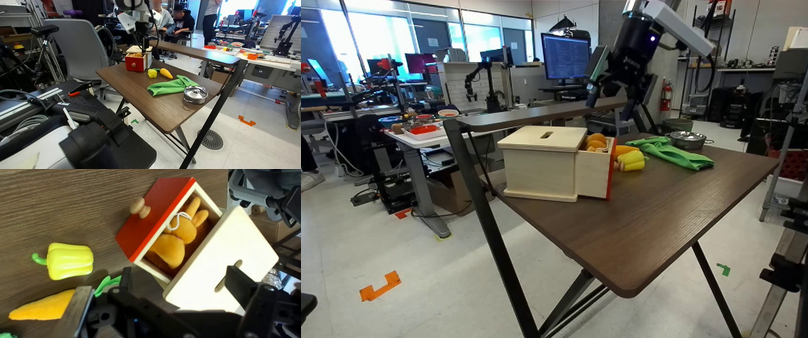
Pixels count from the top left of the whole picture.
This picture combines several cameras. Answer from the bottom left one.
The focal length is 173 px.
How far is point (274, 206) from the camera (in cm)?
63.7
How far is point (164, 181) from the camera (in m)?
0.250
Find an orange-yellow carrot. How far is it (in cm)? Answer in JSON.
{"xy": [45, 307], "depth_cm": 26.1}
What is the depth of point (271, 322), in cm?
8.1
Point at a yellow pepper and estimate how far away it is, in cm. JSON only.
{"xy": [70, 261], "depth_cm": 23.0}
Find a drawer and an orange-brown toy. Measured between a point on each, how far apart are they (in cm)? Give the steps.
Drawer: pixel (152, 216), depth ≈ 21.8 cm
Orange-brown toy: pixel (172, 247), depth ≈ 21.2 cm
Offset across the image ≈ 4.7 cm
Depth offset = 21.8 - 21.2 = 0.6 cm
Distance = sqrt(offset across the image^2 + depth offset^2) = sqrt(4.7^2 + 0.6^2) = 4.7 cm
